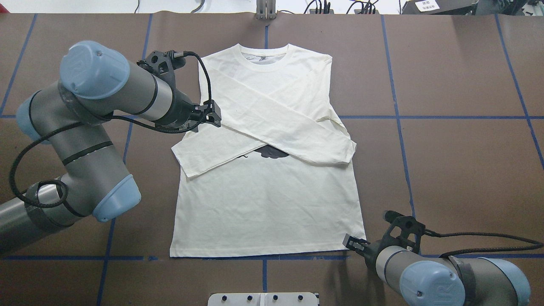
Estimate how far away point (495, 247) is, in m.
0.772
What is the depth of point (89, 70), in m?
0.376
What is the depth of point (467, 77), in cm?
95.5
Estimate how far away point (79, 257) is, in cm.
74.7
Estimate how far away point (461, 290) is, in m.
0.422
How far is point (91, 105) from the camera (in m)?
0.421
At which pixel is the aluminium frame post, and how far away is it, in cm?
(266, 9), 99.1 cm
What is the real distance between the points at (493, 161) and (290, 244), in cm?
63.2
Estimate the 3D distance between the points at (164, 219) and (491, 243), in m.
0.864
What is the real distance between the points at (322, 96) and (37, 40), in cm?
95.9
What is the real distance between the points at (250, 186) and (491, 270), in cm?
54.5
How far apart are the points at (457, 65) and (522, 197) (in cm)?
44.7
